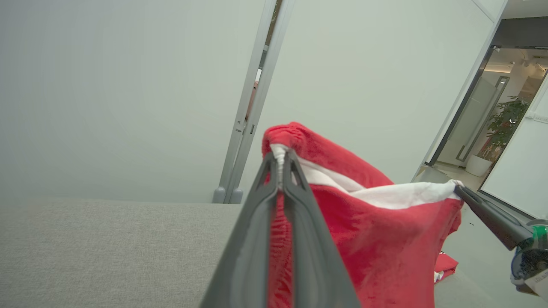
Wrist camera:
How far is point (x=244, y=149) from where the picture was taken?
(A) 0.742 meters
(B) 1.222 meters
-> (A)
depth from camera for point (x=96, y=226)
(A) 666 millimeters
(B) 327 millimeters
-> (B)
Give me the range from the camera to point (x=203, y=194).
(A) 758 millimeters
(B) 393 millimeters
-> (A)
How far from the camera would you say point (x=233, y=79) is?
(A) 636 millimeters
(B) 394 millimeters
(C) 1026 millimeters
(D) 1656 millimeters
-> (A)
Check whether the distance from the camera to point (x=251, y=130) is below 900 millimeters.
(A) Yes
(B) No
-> (A)
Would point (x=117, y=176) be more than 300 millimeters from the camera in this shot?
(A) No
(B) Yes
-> (B)
